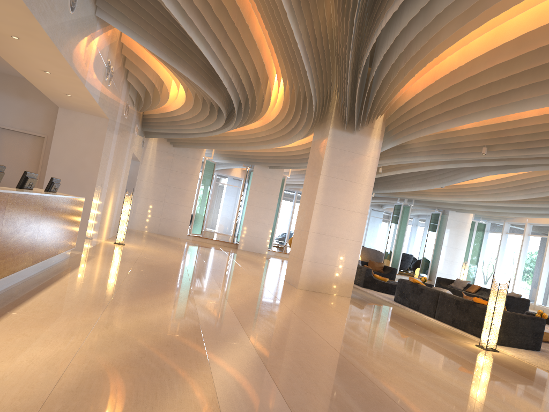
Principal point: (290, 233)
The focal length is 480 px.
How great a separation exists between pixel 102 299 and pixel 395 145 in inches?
289

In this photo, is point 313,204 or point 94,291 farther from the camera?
point 313,204

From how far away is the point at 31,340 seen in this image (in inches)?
142

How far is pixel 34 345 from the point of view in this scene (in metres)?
3.50

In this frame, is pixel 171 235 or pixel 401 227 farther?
pixel 401 227

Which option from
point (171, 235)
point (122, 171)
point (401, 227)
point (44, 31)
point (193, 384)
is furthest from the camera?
point (401, 227)

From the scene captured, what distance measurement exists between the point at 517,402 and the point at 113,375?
3739 millimetres

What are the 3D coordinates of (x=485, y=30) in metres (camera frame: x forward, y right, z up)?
(5.74, 2.35, 2.45)

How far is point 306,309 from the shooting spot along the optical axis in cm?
771

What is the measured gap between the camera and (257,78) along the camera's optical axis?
928 centimetres

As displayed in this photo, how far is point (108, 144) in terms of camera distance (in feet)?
31.5

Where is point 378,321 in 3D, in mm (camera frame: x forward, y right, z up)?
(7930, 1456, -1469)

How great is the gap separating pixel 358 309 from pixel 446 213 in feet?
47.7

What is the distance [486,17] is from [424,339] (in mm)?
4400

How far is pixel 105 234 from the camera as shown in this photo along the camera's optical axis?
12.0m

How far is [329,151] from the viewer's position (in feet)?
33.5

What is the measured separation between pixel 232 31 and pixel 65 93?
2.83m

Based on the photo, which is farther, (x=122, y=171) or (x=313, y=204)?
(x=122, y=171)

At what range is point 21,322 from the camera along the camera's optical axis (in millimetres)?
4004

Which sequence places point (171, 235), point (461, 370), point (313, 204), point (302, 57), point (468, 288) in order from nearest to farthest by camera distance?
point (461, 370), point (302, 57), point (313, 204), point (468, 288), point (171, 235)

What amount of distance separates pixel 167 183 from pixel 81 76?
12802 mm

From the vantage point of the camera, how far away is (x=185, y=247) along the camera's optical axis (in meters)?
15.3

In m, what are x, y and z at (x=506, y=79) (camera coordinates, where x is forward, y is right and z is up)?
(6.58, 2.98, 2.13)
